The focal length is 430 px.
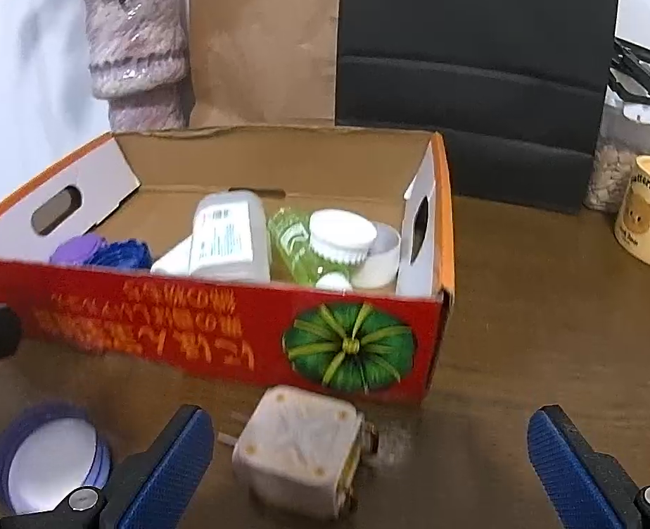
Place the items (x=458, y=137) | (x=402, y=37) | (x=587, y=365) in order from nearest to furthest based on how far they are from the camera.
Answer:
(x=587, y=365)
(x=402, y=37)
(x=458, y=137)

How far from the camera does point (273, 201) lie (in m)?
0.391

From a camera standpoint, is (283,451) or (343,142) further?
(343,142)

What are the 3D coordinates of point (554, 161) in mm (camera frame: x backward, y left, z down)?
(-356, -212, -99)

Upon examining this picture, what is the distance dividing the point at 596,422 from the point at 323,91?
395mm

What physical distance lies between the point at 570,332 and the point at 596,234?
6.14 inches

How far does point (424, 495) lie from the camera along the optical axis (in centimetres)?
16.2

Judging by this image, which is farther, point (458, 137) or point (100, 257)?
point (458, 137)

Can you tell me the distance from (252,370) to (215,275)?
0.165ft

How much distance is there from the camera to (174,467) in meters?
0.086

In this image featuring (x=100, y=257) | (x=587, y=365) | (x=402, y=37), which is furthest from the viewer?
(x=402, y=37)

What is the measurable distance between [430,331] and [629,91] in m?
0.336

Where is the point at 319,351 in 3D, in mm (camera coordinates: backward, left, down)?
(-189, 3, 39)

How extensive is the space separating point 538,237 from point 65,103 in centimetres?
76.0

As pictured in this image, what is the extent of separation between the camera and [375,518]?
155 millimetres

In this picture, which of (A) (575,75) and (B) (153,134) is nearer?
(A) (575,75)

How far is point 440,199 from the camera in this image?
0.237 meters

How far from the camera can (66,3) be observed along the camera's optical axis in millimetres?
527

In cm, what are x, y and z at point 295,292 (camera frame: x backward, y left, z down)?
(-17.0, 1.2, 1.1)

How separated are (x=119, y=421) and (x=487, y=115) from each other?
1.218 feet

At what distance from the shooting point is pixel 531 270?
296mm

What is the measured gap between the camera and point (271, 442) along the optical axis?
6.02 inches

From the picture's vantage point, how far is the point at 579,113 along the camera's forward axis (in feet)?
1.067
